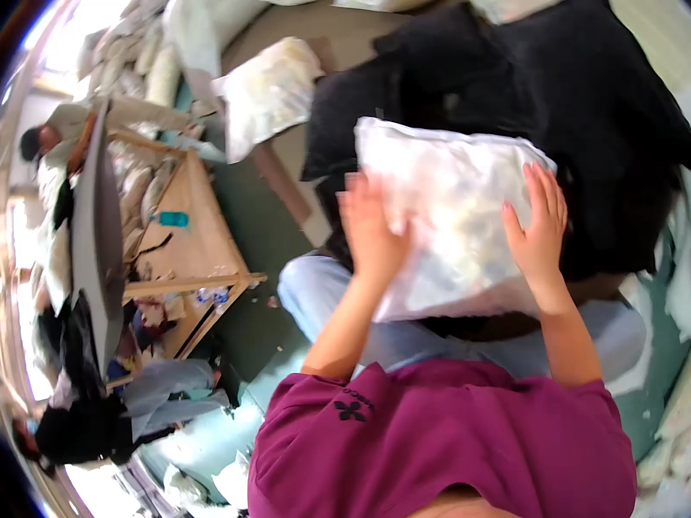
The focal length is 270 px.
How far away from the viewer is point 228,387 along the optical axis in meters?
1.381

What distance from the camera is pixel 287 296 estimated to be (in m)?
0.564

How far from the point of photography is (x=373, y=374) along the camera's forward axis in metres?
0.370

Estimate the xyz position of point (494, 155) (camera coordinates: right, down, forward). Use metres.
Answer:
(0.243, -0.174, 0.365)

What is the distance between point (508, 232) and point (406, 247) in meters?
0.143

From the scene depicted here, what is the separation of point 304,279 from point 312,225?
9.31 inches

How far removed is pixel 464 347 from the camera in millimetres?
493

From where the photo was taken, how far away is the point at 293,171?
73.8 cm

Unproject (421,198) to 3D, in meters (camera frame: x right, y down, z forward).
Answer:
(0.112, -0.090, 0.375)

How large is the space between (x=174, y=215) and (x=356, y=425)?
53.85 inches

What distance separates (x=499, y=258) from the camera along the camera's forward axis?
13.97 inches

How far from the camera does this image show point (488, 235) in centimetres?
35.3

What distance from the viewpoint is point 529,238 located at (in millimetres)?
274

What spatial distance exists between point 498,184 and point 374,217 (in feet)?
0.673

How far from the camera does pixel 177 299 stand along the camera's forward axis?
121.1 cm

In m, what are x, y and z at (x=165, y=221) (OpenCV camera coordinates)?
(-0.942, -0.198, 1.134)
